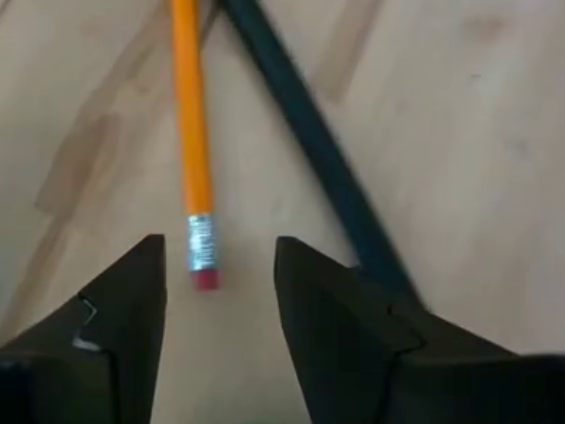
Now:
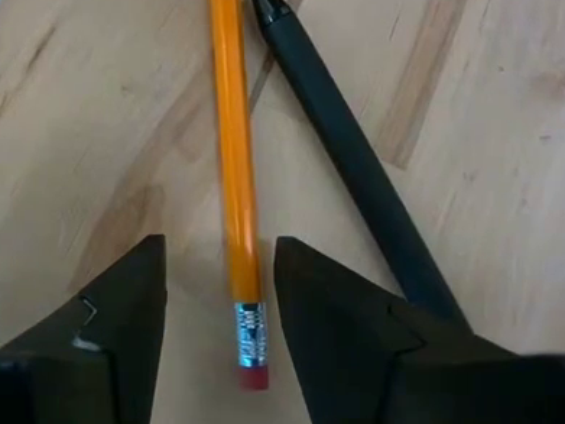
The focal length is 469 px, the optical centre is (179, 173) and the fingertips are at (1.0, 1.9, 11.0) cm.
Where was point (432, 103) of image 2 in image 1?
[369, 45]
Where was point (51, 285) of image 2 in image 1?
[18, 202]
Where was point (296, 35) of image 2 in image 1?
out of view
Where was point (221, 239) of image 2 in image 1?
[176, 165]
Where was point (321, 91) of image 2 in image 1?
[264, 40]
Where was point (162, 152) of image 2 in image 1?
[118, 86]
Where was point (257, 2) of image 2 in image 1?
out of view
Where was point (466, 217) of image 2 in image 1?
[396, 149]
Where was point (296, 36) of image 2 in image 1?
out of view
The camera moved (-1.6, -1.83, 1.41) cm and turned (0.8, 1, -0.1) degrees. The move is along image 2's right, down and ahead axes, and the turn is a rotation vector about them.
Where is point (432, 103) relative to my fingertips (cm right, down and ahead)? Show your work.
Match in image 1: (369, 45)
Lens distortion: small
Corrected for the turn = (369, 45) rotated by (-0.8, -1, 0.1) degrees = (359, 53)
Disparity in x = 359 - 432 = -73 px
Pixels from centre = 359 - 179 = 180 px
Depth = (focal length × move right - pixels from centre × move ahead) / disparity = (469 × (-1.6) - 180 × 1.41) / (-73) = (-750.4 - 253.8) / (-73) = -1004.2 / (-73) = 13.8 cm
Right of the camera = (x - centre x) × depth / focal length = (432 - 179) × 13.8 / 469 = 7.4 cm
Down from the camera = (y - centre y) × depth / focal length = (103 - 173) × 13.8 / 469 = -2.1 cm
Offset = (right, down, depth) - fingertips = (7.4, -2.1, 13.8) - (1.0, 1.9, 11.0) = (6.4, -4.0, 2.8) cm
Between the fingers? no
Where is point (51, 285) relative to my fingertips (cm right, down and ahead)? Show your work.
Match in image 1: (18, 202)
Lens distortion: small
Corrected for the turn = (18, 202) rotated by (-0.8, -1, 0.1) degrees = (9, 208)
Disparity in y = 208 - 285 = -77 px
Pixels from centre = 208 - 173 = 35 px
Depth = (focal length × move down - pixels from centre × move ahead) / disparity = (469 × (-1.83) - 35 × 1.41) / (-77) = (-858.27 - 49.35) / (-77) = -907.62 / (-77) = 11.8 cm
Right of the camera = (x - centre x) × depth / focal length = (51 - 179) × 11.8 / 469 = -3.2 cm
Down from the camera = (y - centre y) × depth / focal length = (285 - 173) × 11.8 / 469 = 2.8 cm
Offset = (right, down, depth) - fingertips = (-3.2, 2.8, 11.8) - (1.0, 1.9, 11.0) = (-4.2, 0.9, 0.8) cm
Between the fingers? maybe
